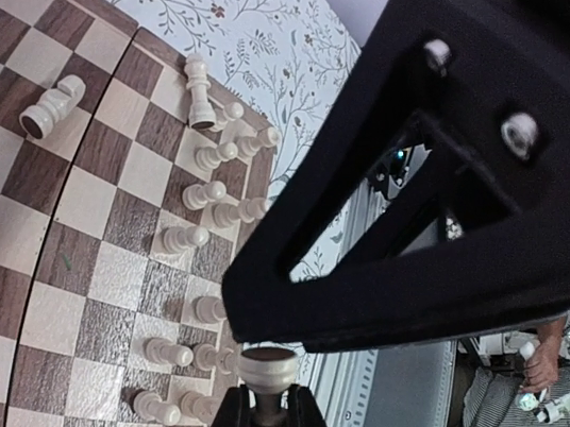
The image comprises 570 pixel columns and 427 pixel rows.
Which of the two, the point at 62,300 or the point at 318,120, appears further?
the point at 318,120

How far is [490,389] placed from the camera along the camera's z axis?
80.3cm

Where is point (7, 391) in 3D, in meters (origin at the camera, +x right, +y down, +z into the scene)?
(-0.122, 0.079, 0.114)

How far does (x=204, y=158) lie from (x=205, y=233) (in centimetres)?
5.8

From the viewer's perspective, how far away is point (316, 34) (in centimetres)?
45.4

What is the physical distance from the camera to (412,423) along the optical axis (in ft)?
1.637

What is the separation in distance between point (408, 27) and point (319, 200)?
36 millimetres

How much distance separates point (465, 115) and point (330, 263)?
328mm

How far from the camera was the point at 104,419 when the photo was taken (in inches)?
5.79

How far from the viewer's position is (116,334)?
0.165 meters

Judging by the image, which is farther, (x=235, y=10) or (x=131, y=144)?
(x=235, y=10)

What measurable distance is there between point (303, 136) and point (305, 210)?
0.322 meters

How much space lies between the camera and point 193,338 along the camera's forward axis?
0.202 meters

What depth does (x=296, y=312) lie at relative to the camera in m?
0.062

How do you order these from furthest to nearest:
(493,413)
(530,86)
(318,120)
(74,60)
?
(493,413) > (318,120) > (74,60) > (530,86)

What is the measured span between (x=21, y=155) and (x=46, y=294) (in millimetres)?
68

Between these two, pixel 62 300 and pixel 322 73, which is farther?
pixel 322 73

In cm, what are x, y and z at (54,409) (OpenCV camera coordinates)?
(-10.7, 9.2, 12.9)

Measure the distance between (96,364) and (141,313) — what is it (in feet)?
0.125

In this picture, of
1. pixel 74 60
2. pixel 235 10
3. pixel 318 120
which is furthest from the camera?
pixel 318 120

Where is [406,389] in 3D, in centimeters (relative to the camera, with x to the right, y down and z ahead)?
(18.9, 26.8, 49.0)

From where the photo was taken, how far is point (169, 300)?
0.639 ft

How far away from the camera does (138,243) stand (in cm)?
18.6
